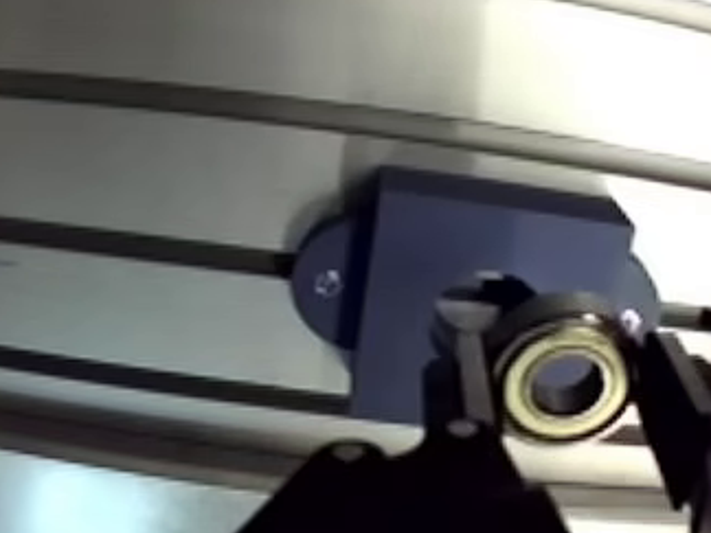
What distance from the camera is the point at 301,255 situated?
10.08 inches

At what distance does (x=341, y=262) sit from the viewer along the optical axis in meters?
0.26

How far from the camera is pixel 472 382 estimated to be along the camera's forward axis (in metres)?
0.15

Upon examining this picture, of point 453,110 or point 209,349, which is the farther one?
point 209,349

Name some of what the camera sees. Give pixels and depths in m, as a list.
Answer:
- dark blue housing (415,242): 0.237 m
- round metal bearing (562,369): 0.181 m

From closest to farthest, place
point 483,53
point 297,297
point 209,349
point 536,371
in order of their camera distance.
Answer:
point 536,371 → point 483,53 → point 297,297 → point 209,349

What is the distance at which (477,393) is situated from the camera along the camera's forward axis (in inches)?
5.85

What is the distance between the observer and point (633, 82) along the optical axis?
9.44 inches

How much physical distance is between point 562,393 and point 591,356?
13mm

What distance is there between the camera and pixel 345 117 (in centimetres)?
25.5

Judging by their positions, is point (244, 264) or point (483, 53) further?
point (244, 264)

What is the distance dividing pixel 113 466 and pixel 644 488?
0.20 m

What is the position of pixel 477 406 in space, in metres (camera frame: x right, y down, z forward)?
(0.021, 0.024, 0.144)

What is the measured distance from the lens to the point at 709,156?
0.25 meters

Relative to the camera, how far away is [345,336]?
0.867 feet

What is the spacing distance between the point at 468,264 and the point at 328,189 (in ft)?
0.16

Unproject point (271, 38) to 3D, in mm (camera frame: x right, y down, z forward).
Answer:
(-25, -66, 239)

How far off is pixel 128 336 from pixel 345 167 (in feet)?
0.31
